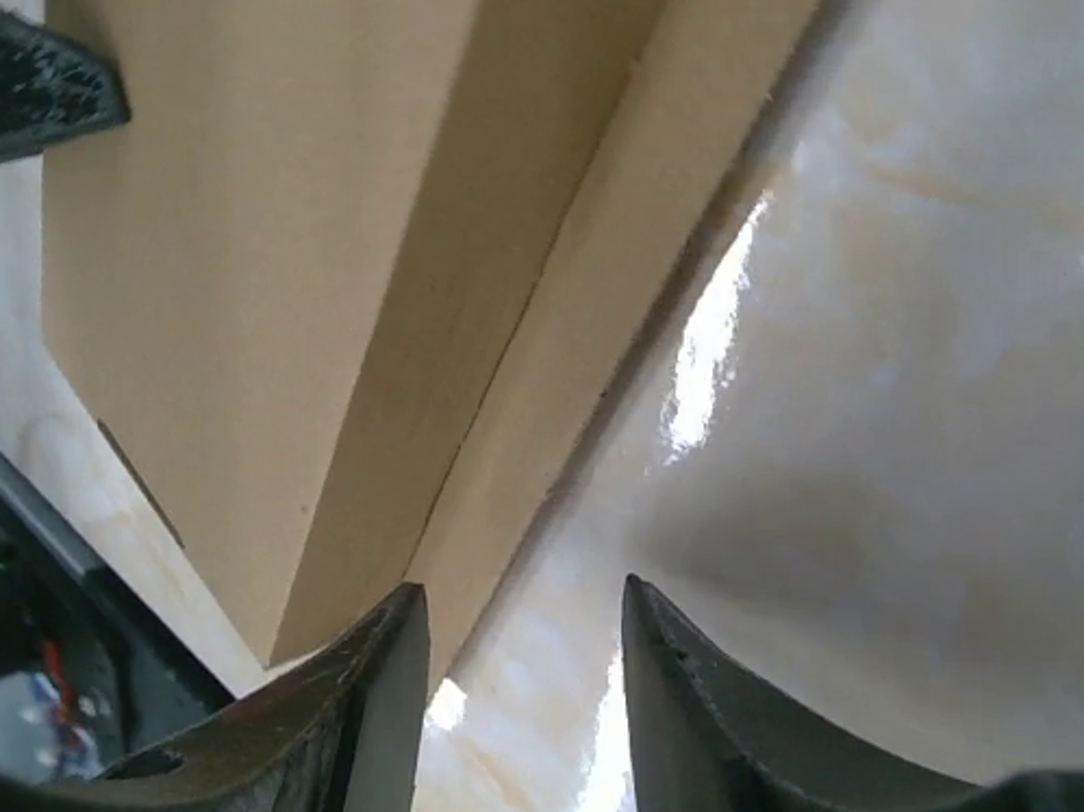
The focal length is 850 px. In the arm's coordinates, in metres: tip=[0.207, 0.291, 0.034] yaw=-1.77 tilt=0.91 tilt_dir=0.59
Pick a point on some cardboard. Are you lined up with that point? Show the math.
Cardboard: pixel (294, 263)
Spot straight below the gripper: (602, 564)
Error right in the image ≈ -0.043 m
Error up in the image ≈ 0.056 m
Image right, in the arm's axes = (cos(yaw), sin(yaw)) = (cos(-1.77), sin(-1.77)) = (-0.198, -0.980)
Image up, in the arm's axes = (-sin(yaw), cos(yaw)) = (0.980, -0.198)
Move = error right × image right + error up × image up = -0.043 × (-0.198, -0.980) + 0.056 × (0.980, -0.198) = (0.063, 0.031) m
Target = tip + move = (0.207, 0.291) + (0.063, 0.031) = (0.270, 0.322) m
Distance to move = √(0.063² + 0.031²) = 0.070 m
Lined up (within 0.02 m)? 0.070 ≥ 0.02, so no
